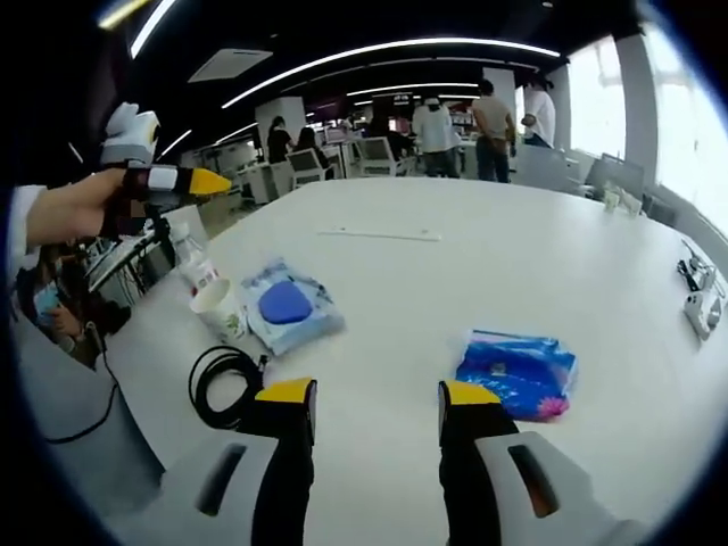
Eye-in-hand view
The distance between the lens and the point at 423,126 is 87.9 in.
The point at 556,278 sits 13.2 in from the camera.
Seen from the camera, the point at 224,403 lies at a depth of 8.6 in.
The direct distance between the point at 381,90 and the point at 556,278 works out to 230.1 in.
